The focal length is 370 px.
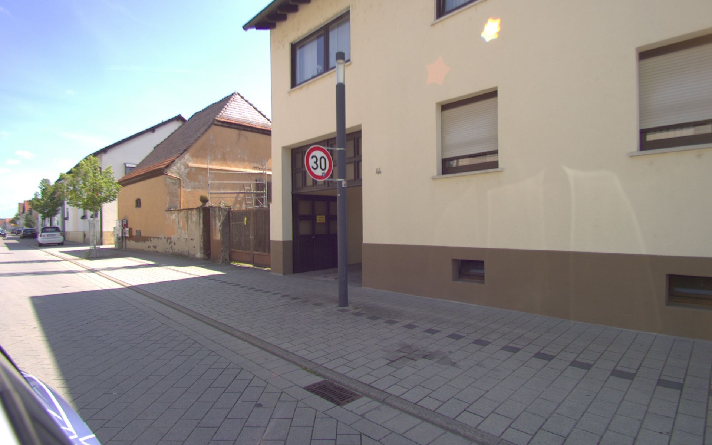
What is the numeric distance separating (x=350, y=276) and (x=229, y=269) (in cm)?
428

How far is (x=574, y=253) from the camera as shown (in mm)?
5270

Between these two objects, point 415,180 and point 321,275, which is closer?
point 415,180

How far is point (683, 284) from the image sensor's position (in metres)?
4.63

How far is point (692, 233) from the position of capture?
14.5ft

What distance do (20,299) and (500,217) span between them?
9330 mm

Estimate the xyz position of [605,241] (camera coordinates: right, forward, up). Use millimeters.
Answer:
(3468, 5039, -266)

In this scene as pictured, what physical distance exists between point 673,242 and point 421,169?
12.7ft

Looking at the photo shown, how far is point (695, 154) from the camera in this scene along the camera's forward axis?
172 inches

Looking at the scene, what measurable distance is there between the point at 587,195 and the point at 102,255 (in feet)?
68.3

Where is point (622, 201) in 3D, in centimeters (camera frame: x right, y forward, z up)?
(359, 488, 25)

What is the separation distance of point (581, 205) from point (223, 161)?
18.4m

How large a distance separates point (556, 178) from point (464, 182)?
146cm

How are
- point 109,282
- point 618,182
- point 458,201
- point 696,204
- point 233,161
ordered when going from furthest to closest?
1. point 233,161
2. point 109,282
3. point 458,201
4. point 618,182
5. point 696,204

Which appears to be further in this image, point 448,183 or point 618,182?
point 448,183

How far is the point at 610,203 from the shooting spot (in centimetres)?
498

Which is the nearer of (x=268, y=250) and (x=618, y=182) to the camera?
(x=618, y=182)

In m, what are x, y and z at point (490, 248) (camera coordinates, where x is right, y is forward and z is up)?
(2.32, 6.14, -0.44)

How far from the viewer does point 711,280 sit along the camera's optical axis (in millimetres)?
4464

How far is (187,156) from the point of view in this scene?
18972 millimetres

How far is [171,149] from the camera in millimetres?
21166

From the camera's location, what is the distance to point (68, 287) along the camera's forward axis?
29.2ft

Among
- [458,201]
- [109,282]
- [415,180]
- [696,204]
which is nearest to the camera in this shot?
[696,204]
